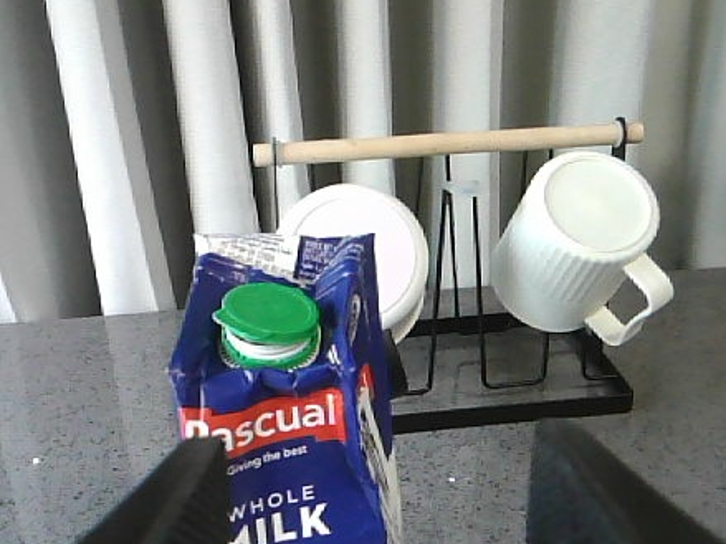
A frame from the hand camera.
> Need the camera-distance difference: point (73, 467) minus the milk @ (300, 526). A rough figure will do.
About 0.25 metres.
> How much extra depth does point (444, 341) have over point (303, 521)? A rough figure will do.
About 0.36 metres.
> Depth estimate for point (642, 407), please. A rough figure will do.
About 0.52 metres.
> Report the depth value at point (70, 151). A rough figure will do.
About 0.68 metres.
